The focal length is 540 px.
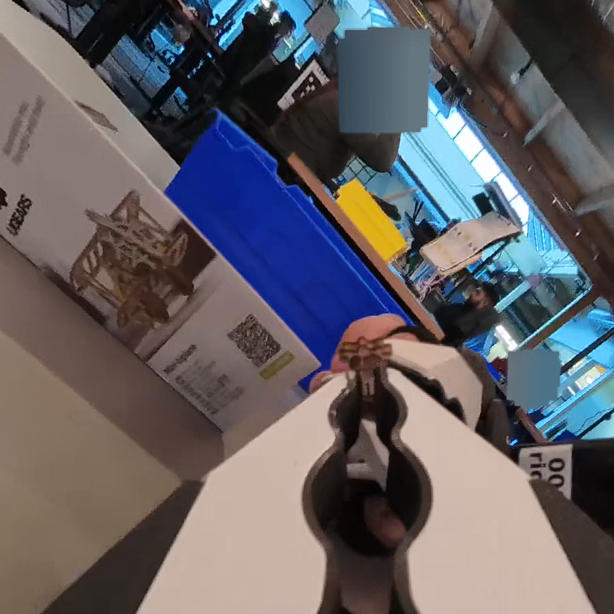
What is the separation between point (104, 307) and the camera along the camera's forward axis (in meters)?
0.290

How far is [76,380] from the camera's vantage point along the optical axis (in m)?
0.241

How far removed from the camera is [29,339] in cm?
24.0

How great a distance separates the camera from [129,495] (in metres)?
0.206

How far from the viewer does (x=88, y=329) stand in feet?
0.931

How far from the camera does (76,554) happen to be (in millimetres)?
165

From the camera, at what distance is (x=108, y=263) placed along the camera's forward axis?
275 millimetres
